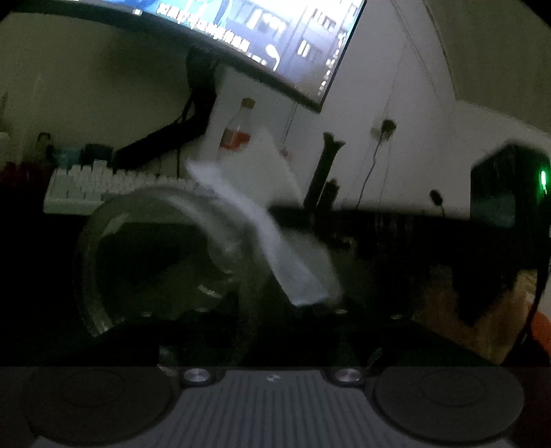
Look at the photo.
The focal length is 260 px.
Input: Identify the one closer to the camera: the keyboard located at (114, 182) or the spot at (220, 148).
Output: The keyboard located at (114, 182).
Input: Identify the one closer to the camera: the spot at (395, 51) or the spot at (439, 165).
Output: The spot at (395, 51).
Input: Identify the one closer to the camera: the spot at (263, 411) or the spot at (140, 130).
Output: The spot at (263, 411).
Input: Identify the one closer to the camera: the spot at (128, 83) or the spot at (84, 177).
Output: The spot at (84, 177).
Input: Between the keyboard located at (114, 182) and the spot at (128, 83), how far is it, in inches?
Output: 11.6 inches.
